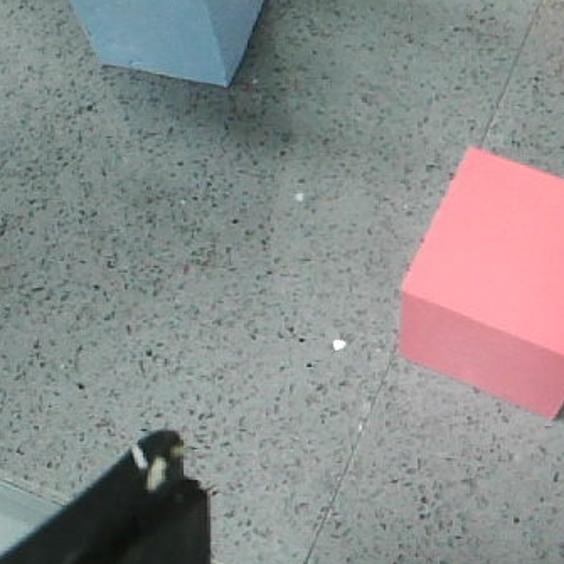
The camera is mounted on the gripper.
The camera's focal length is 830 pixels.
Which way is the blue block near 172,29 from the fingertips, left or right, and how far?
My estimate is 3.8 inches left.
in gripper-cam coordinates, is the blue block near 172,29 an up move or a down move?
The answer is up.
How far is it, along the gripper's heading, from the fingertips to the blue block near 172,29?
Around 10.1 inches forward.
